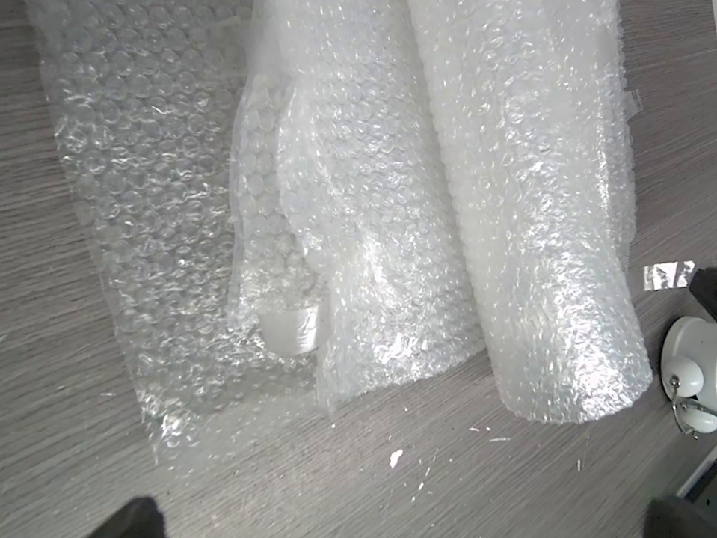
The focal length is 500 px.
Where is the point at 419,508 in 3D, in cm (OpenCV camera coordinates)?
(4.1, 14.1, 32.3)

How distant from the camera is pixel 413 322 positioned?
0.305 meters

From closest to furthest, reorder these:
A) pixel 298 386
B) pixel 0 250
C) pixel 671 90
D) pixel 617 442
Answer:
1. pixel 0 250
2. pixel 298 386
3. pixel 617 442
4. pixel 671 90

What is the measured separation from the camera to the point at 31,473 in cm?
21.9

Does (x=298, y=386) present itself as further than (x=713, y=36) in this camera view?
No

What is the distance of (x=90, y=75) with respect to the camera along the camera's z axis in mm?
222

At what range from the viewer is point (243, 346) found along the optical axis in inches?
10.20

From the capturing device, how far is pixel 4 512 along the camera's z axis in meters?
0.215

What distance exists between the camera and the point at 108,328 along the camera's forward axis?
0.759 feet

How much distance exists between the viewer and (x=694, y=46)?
1.629 ft

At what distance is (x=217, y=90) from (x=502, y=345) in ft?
0.655

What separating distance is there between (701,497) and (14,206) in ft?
1.984

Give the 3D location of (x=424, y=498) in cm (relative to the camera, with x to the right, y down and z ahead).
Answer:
(4.4, 13.6, 32.4)

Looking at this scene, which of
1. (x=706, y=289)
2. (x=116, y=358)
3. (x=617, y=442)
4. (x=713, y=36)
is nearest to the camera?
(x=116, y=358)

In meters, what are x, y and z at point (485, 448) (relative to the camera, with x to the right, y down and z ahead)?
(0.091, 0.117, 0.352)

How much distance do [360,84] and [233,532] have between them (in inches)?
9.06

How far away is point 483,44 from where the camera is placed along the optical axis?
10.22 inches

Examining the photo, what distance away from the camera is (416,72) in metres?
0.299

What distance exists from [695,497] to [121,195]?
0.565m

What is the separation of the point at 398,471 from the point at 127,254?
0.195m

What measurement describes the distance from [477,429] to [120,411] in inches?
8.81

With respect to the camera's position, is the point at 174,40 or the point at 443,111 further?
the point at 443,111

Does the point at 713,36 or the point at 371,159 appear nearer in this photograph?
the point at 371,159
